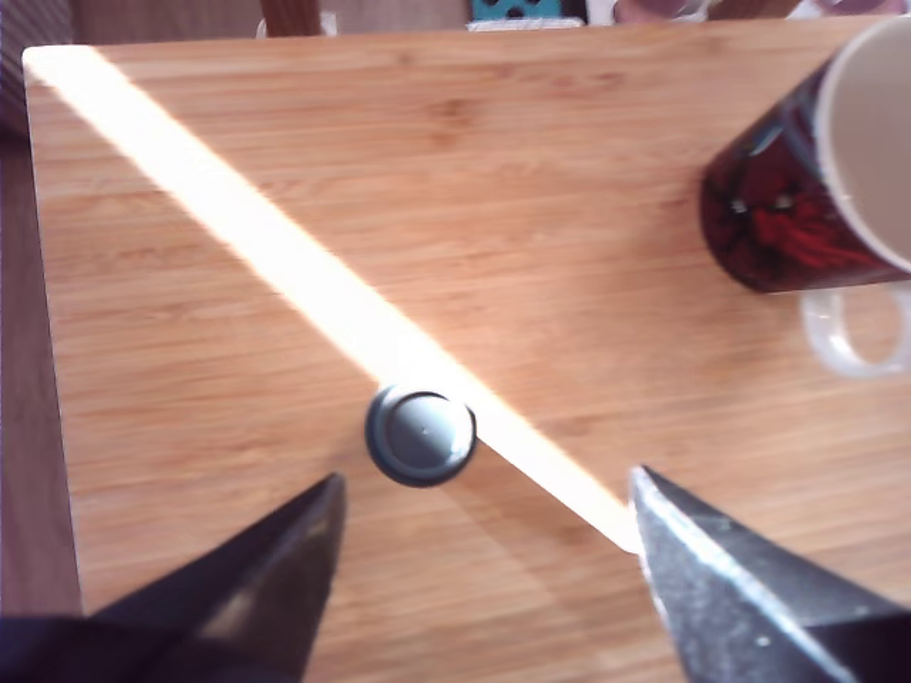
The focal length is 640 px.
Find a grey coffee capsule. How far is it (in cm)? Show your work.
Position in the image: (420, 436)
Opposite edges: (365, 433), (477, 439)
Apparent size = √((477 − 365)² + (439 − 433)²) = 112 px
Actual size ≈ 3.6 cm
Distance = focal length × actual size ÷ apparent size = 640 × 3.6 ÷ 112 = 20.6 cm
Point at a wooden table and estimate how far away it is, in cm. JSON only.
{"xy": [570, 214], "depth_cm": 25.8}
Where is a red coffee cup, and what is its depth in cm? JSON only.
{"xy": [812, 171], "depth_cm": 19.7}
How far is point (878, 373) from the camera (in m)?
0.276
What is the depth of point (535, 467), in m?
0.249
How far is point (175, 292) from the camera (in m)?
0.231
